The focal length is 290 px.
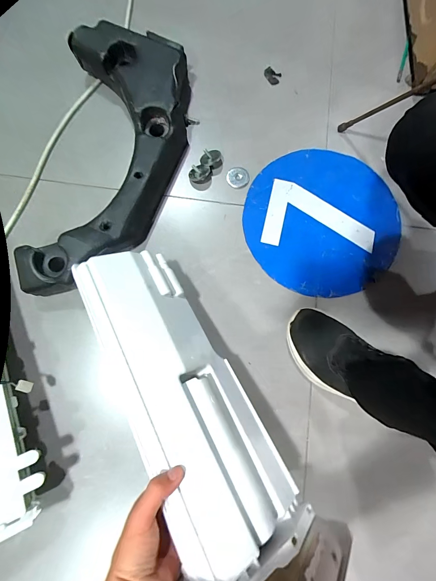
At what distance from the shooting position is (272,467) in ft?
1.20

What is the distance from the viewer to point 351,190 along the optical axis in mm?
553

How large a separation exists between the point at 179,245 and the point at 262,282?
0.541 feet

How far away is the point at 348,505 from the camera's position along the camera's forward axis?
0.46 meters

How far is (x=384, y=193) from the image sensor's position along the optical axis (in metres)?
0.55

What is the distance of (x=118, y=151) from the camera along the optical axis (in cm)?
58.6

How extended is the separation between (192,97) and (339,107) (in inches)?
11.67

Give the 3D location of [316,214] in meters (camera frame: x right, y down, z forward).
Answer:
(0.184, -0.142, 0.546)

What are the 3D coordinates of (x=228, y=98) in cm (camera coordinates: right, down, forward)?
(2.0, -38.4, 58.2)

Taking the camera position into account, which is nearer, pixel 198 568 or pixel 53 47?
pixel 198 568

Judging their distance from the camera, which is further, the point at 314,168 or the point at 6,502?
the point at 314,168

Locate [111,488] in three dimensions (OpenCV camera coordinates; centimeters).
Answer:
(-16.7, 31.0, 45.6)

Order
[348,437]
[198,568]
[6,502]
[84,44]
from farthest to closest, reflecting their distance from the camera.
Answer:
[84,44]
[348,437]
[6,502]
[198,568]

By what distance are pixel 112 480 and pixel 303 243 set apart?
1.667ft

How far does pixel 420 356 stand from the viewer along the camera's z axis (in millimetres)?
505

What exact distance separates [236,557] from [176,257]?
41.0 cm

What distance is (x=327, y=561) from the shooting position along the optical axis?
1.056ft

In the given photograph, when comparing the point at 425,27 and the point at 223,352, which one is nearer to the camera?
the point at 223,352

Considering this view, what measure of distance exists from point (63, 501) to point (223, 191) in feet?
1.90

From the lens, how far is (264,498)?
31.7 cm

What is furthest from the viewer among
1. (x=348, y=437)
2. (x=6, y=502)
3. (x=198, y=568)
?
(x=348, y=437)

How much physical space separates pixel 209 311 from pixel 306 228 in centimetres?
23.6

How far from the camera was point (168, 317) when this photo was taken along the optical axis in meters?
0.39
